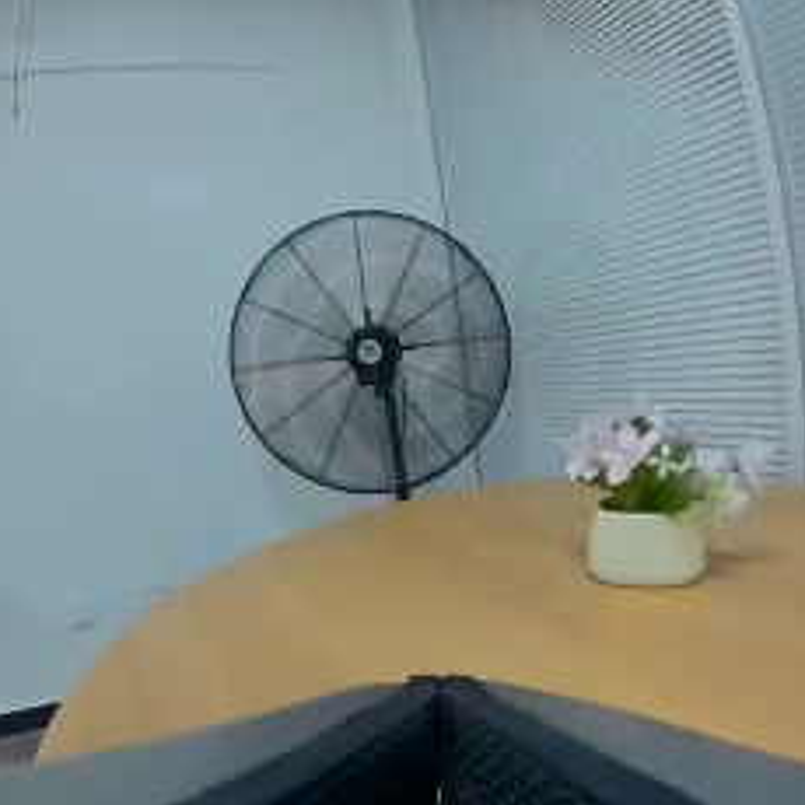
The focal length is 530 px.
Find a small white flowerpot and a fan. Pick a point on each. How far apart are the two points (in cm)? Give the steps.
Small white flowerpot: pixel (628, 551), depth ≈ 50.7 cm
Fan: pixel (372, 327), depth ≈ 142.3 cm
Difference across the image ≈ 53.0 cm
Depth difference = 142.3 − 50.7 = 91.6 cm
Distance = √(difference across the image² + depth difference²) = √(53.0² + 91.6²) = 105.8 cm
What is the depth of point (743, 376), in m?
0.89
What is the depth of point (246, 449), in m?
1.62
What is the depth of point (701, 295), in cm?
94.0
